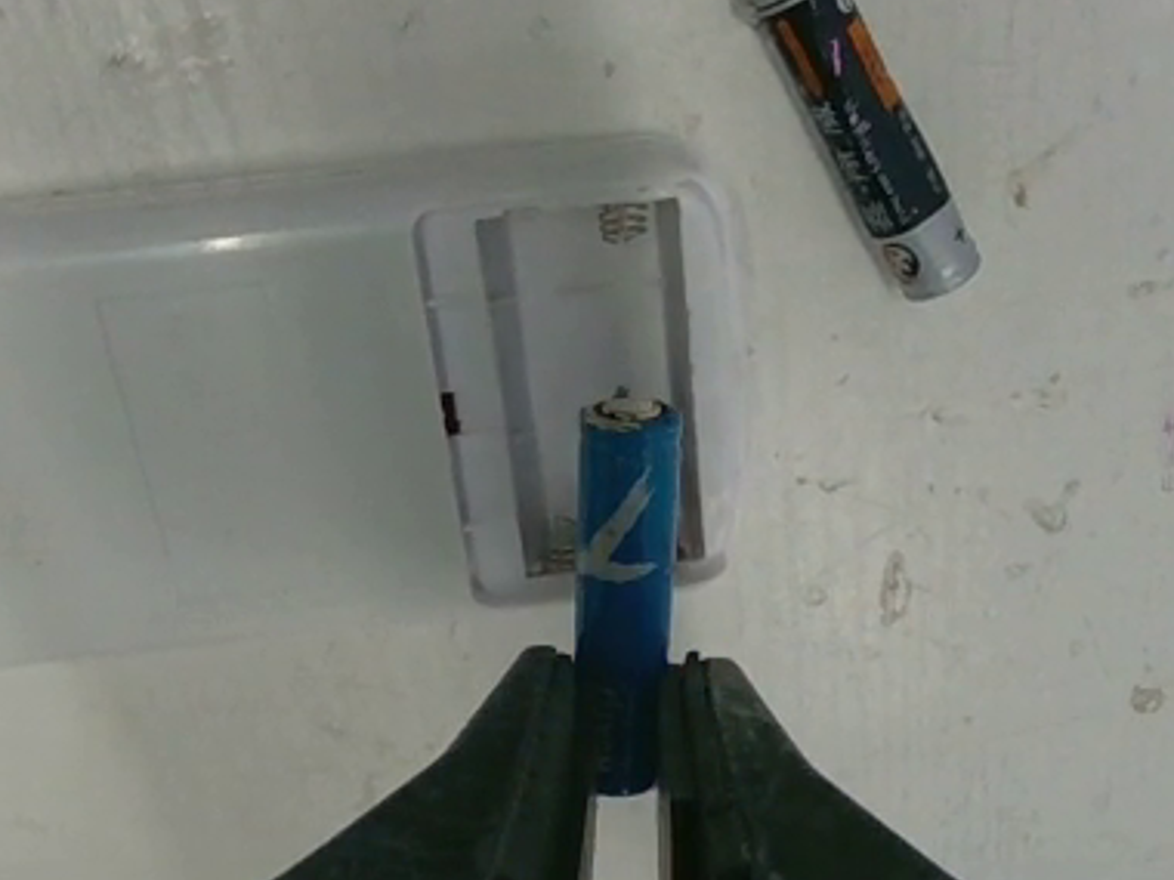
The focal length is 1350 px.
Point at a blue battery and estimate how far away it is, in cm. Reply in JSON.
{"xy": [628, 427], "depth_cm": 13.1}
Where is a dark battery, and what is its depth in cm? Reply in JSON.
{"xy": [801, 4], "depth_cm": 14.0}
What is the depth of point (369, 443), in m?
0.15
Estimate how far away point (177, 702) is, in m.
0.19
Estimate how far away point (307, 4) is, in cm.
14.5
